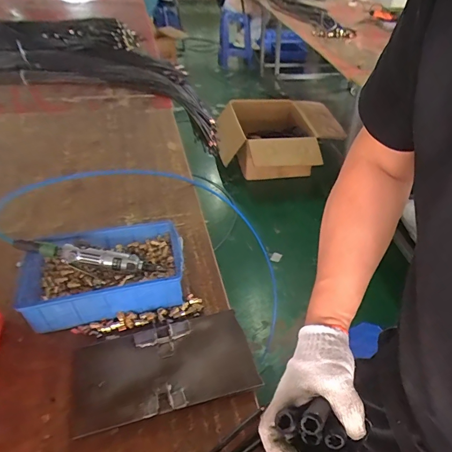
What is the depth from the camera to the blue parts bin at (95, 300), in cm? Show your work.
Edges: (15, 292), (184, 261)
True size across the line of sight ~ 34.8 cm
Size in the image = sqrt((184 - 15)**2 + (292 - 261)**2) = 172 px
Focal length ~ 370 px
Distance from the camera = focal length * true size / size in the image = 370 * 34.8 / 172 = 74.9 cm
